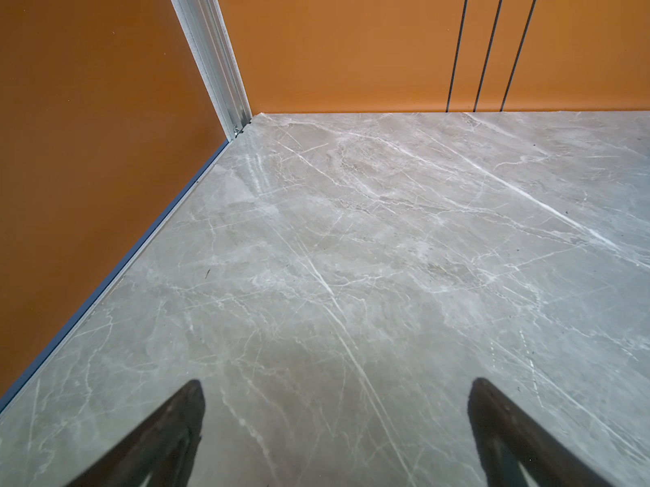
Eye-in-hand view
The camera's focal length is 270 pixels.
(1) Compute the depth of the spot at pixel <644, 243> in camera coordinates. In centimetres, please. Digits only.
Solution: 19.3
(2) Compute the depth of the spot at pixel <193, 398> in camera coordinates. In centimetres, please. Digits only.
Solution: 8.8
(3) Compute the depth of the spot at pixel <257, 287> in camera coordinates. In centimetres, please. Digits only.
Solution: 22.0
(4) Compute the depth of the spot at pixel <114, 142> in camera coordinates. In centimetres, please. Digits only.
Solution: 30.5
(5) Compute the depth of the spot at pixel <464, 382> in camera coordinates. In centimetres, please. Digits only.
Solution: 15.5
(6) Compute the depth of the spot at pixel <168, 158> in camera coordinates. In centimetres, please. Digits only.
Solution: 37.1
